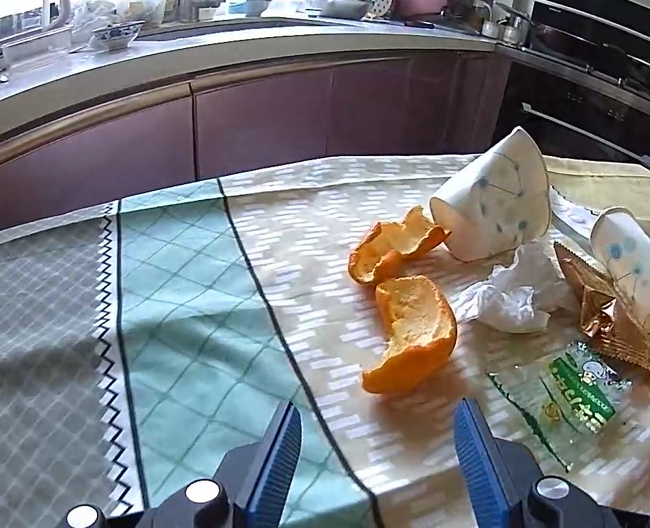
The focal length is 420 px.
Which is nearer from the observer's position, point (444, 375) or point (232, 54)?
point (444, 375)

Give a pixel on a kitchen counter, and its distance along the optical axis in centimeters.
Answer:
(261,43), 63.7 centimeters

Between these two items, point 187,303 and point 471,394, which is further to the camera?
point 187,303

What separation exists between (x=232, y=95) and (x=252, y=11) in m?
0.721

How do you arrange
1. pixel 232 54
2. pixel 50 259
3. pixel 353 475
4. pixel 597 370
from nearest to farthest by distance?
pixel 353 475, pixel 597 370, pixel 50 259, pixel 232 54

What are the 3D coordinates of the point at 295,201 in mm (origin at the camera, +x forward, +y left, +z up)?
(336, 24, 50)

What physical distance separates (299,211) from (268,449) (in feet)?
0.808

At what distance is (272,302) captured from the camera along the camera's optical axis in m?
0.241

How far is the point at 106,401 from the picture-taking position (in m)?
0.175

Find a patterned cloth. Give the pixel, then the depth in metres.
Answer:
(179, 298), 0.233 metres

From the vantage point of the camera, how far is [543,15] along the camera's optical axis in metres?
1.618

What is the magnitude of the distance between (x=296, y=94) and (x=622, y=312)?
700mm

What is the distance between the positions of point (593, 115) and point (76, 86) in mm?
1686

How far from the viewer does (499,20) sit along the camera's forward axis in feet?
5.619

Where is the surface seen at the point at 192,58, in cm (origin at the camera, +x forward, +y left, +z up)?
(54.9, 19.9, 30.1)

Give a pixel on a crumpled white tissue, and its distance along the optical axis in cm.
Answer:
(516, 291), 23.2 cm

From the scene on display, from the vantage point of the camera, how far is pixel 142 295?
0.236 metres

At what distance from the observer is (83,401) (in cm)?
17.2

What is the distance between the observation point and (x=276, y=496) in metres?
0.086

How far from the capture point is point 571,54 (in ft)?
4.572

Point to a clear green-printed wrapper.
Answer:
(567, 399)
